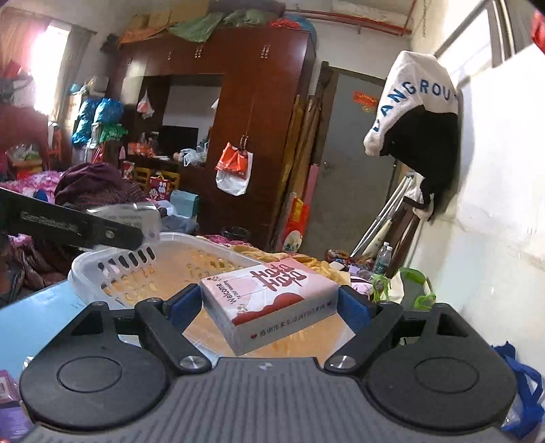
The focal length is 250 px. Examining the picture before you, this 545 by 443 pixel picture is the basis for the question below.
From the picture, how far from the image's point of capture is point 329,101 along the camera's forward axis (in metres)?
2.372

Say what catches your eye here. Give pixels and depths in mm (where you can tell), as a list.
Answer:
- white wall (504, 204)
- hanging jacket (416, 112): 889 mm

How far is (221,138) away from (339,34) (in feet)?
6.182

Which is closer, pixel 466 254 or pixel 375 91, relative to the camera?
pixel 466 254

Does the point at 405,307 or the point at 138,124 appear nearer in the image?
the point at 405,307

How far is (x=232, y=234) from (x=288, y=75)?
1611 mm

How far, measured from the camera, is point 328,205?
2538mm

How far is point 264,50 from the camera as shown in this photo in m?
2.044

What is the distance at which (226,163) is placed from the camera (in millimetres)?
2315

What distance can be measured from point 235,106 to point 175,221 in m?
1.405

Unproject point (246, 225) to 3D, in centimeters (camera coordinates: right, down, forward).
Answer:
(-22.6, -2.1, 245.5)

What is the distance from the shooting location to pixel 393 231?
1.523 meters

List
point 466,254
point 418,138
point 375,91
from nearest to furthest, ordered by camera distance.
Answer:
point 466,254, point 418,138, point 375,91

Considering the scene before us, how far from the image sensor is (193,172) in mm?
2497

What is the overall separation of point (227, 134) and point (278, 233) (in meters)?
1.107

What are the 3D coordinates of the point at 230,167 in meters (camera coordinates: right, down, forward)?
(-0.367, -0.560, 2.308)

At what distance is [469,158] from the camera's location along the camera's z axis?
31.62 inches

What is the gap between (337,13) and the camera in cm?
208.2
